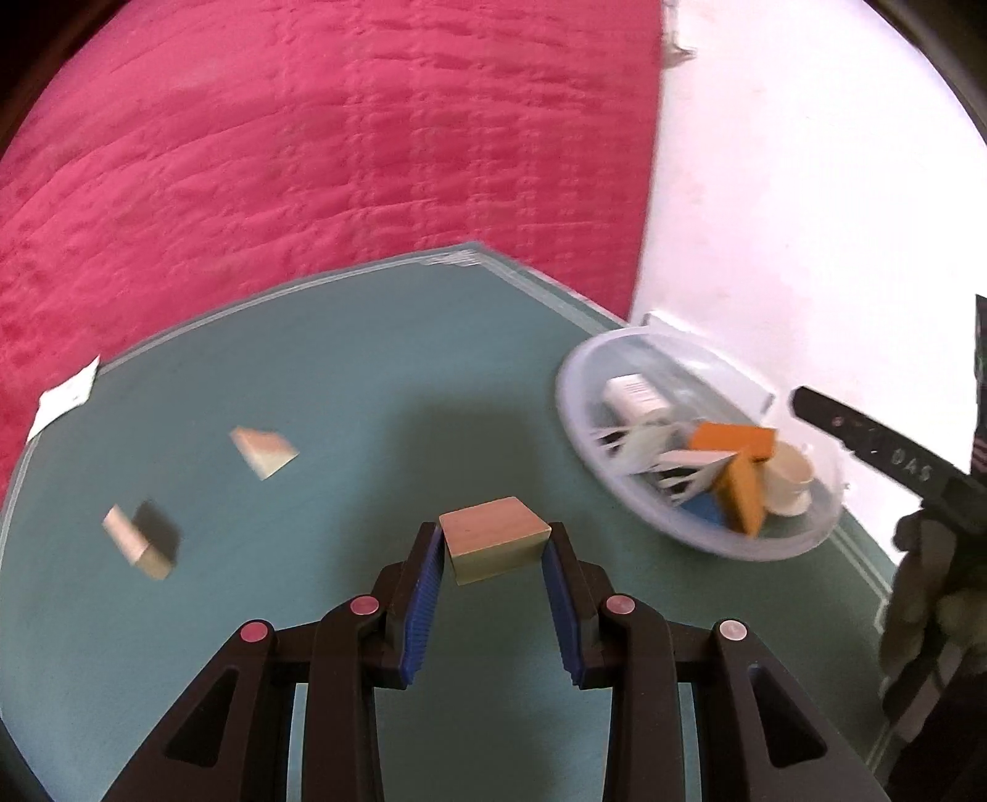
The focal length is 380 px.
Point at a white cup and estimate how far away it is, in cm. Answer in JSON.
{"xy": [786, 474], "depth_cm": 20.7}
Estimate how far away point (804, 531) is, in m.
0.199
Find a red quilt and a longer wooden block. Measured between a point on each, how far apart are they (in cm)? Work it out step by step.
Red quilt: at (470, 123), depth: about 46.2 cm
Longer wooden block: at (491, 538), depth: about 11.3 cm
Offset in the image plane: about 53.3 cm
Depth offset = 46.2 - 11.3 = 34.9 cm
Distance = sqrt(offset in the image plane^2 + depth offset^2) = sqrt(53.3^2 + 34.9^2) = 63.7 cm
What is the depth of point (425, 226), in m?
0.548
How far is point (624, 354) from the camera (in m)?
0.306
